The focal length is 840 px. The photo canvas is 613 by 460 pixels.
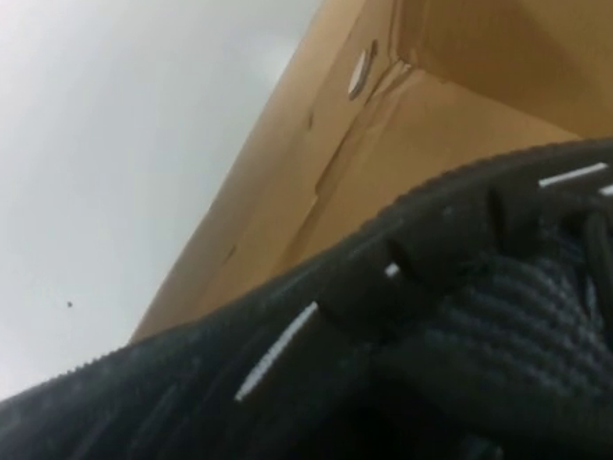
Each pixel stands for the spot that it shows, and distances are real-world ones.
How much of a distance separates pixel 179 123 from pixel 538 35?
18.5 cm

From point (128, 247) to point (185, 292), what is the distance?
0.151m

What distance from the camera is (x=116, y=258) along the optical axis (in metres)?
0.425

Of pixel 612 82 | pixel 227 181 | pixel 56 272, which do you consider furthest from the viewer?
pixel 56 272

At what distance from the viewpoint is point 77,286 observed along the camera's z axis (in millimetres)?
422

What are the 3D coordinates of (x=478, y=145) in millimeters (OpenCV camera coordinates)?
(86, -42, 429)

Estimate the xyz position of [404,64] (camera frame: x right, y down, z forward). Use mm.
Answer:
(49, -84, 435)

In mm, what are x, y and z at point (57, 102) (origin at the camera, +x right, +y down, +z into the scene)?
(-136, -70, 456)

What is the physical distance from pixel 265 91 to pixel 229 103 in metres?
0.020

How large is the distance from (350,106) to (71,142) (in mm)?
157

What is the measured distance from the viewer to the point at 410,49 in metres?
0.422

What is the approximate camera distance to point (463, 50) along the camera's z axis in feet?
1.340

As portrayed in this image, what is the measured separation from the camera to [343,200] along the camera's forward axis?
0.422 m

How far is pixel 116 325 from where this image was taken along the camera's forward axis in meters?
0.414

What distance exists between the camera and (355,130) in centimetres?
42.5

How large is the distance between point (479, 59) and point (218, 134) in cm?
13.6

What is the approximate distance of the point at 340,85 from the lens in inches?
13.68

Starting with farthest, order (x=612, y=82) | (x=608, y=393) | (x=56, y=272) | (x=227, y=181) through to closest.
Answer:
1. (x=56, y=272)
2. (x=612, y=82)
3. (x=227, y=181)
4. (x=608, y=393)

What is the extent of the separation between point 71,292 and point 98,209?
1.80 inches

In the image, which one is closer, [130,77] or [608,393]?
[608,393]

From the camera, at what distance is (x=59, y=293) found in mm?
421

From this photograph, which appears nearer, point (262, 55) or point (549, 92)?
point (549, 92)

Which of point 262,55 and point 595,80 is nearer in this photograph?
point 595,80
